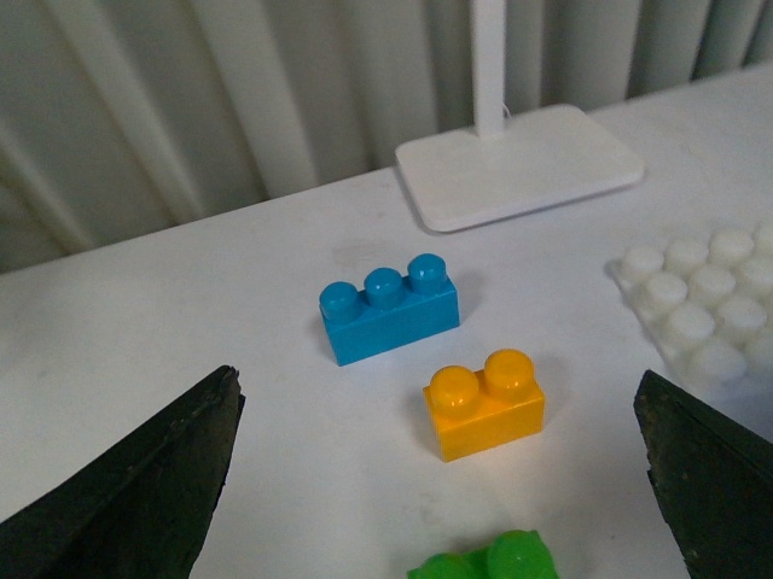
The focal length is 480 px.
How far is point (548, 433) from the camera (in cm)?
29.0
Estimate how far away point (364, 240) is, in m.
0.46
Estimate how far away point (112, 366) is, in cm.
39.8
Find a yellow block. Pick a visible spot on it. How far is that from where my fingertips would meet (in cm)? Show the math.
Where the fingertips would meet: pixel (435, 383), depth ≈ 10.2 cm
Yellow block: pixel (484, 403), depth ≈ 26.8 cm
Forward = object depth − fingertip depth = 26.8 − 10.2 = 16.6 cm
Right of the fingertips ≈ 4.5 cm
Down from the fingertips ≈ 4.1 cm
Total distance = √(forward² + right² + down²) = √(16.6² + 4.5² + 4.1²) = 17.7 cm
